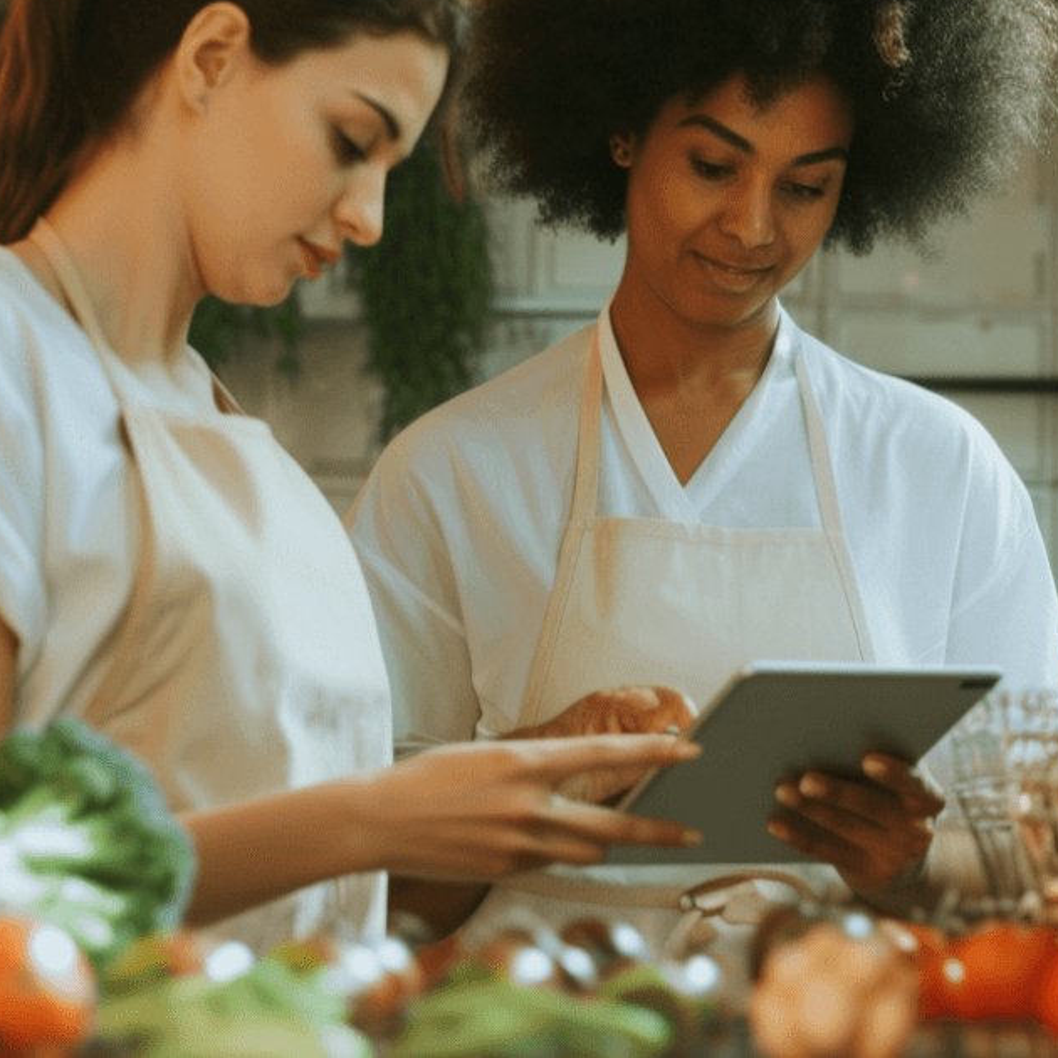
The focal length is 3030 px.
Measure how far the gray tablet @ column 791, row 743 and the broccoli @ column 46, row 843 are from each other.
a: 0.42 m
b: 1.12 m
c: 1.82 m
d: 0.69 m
d
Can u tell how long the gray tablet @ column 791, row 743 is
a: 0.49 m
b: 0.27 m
b
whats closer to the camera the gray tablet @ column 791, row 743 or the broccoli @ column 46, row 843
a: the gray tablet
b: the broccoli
b
